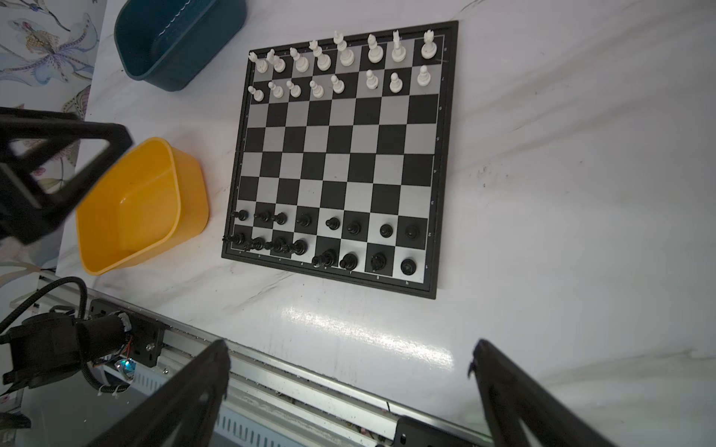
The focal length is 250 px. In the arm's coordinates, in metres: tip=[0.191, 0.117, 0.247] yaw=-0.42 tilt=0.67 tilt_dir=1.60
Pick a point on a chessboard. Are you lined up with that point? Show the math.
Chessboard: at (341, 159)
Going straight down, the gripper lands at: (405, 279)
Gap right in the image ≈ -0.080 m
Gap up in the image ≈ 0.146 m
Image right, in the arm's axes = (cos(yaw), sin(yaw)) = (cos(-0.42), sin(-0.42)) = (0.913, -0.408)
Image up, in the arm's axes = (-sin(yaw), cos(yaw)) = (0.408, 0.913)
Move = gap right × image right + gap up × image up = -0.080 × (0.913, -0.408) + 0.146 × (0.408, 0.913) = (-0.013, 0.166) m
New position = tip + move = (0.191, 0.117) + (-0.013, 0.166) = (0.178, 0.283) m
Length of the move = √((-0.013)² + 0.166²) = 0.167 m
Lined up (within 0.02 m)? 0.167 ≥ 0.02, so no
